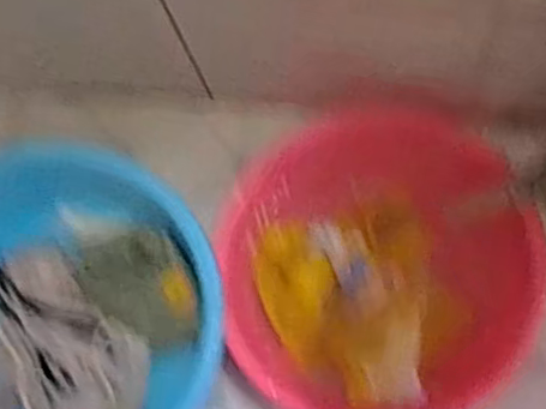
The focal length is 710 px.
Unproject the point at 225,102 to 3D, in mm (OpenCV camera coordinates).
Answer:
(-56, -128, 954)

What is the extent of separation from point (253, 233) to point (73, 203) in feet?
0.692

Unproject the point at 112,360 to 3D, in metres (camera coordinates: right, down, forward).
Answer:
(-0.177, 0.178, 0.827)

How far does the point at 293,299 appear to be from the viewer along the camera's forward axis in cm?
79.8

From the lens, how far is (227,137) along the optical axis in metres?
0.961

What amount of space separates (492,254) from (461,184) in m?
0.089

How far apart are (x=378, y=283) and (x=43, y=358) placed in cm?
38.5

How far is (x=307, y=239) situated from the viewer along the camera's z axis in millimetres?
801

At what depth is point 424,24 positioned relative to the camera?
80.3 cm

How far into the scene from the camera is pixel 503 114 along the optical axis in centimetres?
76.6

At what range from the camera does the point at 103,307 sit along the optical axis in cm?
83.9

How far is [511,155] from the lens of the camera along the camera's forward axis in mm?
761

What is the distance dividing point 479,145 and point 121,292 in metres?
0.437

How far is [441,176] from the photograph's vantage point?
0.814 meters

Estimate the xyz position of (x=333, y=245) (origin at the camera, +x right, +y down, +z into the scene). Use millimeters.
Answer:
(69, 46, 793)

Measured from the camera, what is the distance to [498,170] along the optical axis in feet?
2.541
